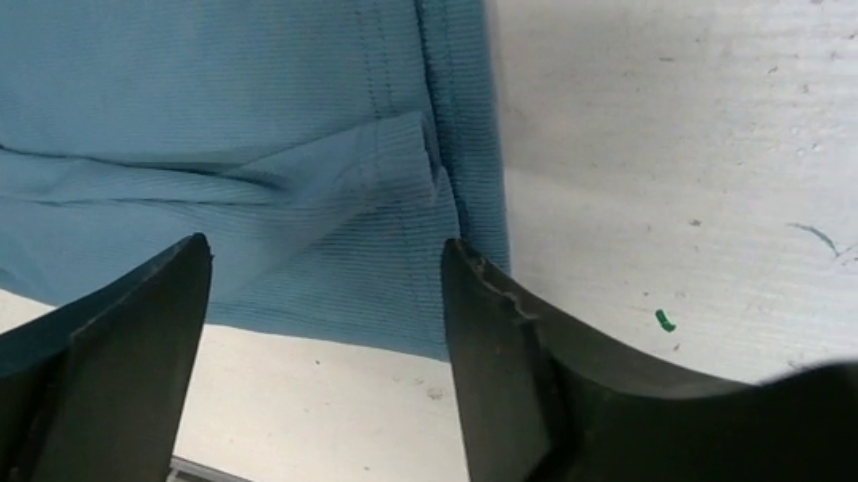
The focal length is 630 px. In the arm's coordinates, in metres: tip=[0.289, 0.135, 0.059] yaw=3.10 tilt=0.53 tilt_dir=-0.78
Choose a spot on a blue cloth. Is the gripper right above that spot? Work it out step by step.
Blue cloth: at (147, 19)
Spot straight below the gripper: (378, 184)
Offset right in the picture: about -0.083 m
Offset up in the picture: about 0.035 m
Picture right, in the arm's axes = (cos(yaw), sin(yaw)) = (cos(3.10), sin(3.10)) = (-0.999, 0.042)
Picture up, in the arm's axes = (-sin(yaw), cos(yaw)) = (-0.042, -0.999)
Move = offset right * picture right + offset up * picture up = -0.083 * (-0.999, 0.042) + 0.035 * (-0.042, -0.999) = (0.081, -0.038) m
New position = tip + move = (0.289, 0.135) + (0.081, -0.038) = (0.370, 0.097) m
Length of the move = sqrt(0.081^2 + (-0.038)^2) = 0.089 m
Lined up (within 0.02 m)? 0.089 >= 0.02, so no
